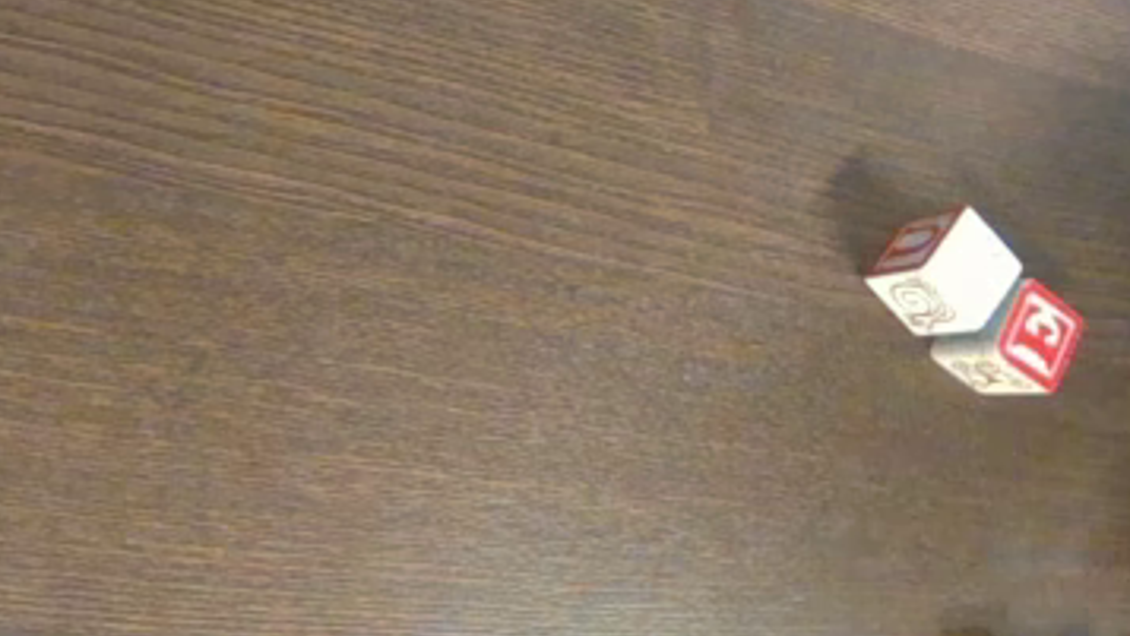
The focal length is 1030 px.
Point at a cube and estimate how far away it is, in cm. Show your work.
Pixel: (947, 267)
Endpoints: (900, 229), (985, 314)
Size in pixels = sqrt((985 - 900)^2 + (314 - 229)^2) = 120 px
True size ≈ 4.1 cm
Depth = focal length * true size / size in pixels = 1030 * 4.1 / 120 = 35.2 cm
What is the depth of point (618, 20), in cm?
33.7
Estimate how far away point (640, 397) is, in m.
0.338
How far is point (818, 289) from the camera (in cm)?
35.8
